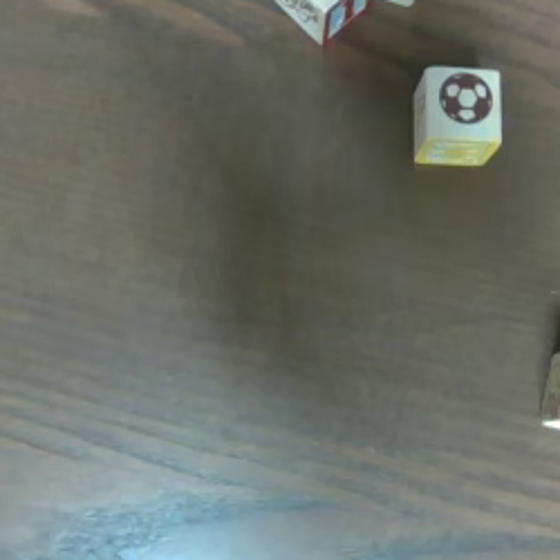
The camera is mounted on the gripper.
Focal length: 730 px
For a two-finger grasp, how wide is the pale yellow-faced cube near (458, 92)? Approximately 3 cm.
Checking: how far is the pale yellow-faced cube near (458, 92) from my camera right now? Approximately 28 cm.
